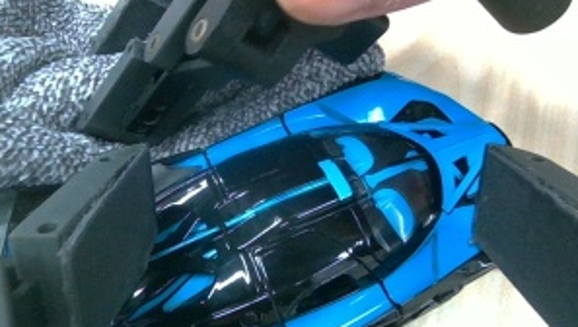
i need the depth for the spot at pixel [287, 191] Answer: 0.094 metres
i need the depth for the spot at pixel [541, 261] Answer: 0.073 metres
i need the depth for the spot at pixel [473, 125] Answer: 0.115 metres
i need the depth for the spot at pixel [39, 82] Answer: 0.113 metres
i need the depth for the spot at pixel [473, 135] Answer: 0.111 metres
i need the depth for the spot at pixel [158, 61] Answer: 0.104 metres
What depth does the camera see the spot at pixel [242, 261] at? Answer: 0.086 metres
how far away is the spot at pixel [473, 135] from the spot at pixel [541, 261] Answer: 0.045 metres
